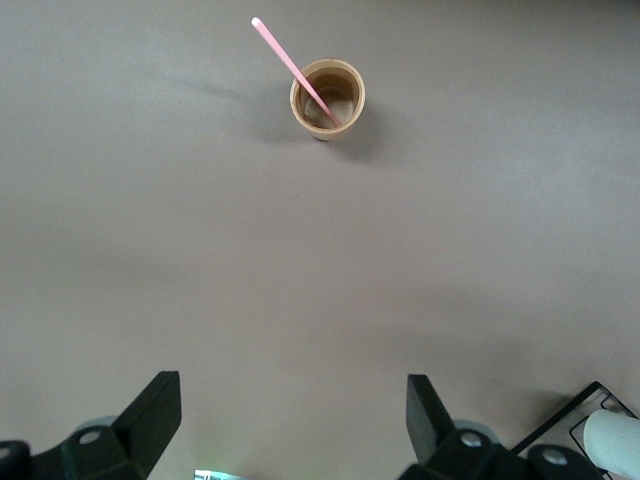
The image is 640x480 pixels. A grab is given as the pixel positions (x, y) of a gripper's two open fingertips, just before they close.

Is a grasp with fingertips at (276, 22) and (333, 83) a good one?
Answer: No

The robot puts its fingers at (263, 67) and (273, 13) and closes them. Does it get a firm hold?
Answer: Yes

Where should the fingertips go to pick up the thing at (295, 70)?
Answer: [[252, 31], [317, 87]]

